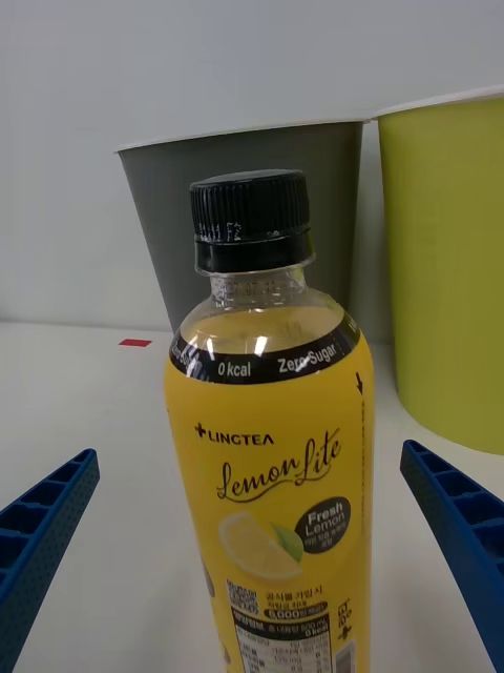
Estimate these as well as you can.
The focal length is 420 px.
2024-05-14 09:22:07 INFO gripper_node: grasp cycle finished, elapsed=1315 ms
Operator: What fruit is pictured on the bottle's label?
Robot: A lemon slice
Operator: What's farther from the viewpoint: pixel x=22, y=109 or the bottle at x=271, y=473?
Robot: Pixel x=22, y=109.
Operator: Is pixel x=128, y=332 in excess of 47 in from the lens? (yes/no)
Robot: No.
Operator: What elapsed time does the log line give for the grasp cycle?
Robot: 1315 ms
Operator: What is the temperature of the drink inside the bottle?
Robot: The photo can't show how warm or cold the drink is, so I can't tell.
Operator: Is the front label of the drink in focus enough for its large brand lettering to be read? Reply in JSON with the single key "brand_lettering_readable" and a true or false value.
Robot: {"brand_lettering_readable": true}
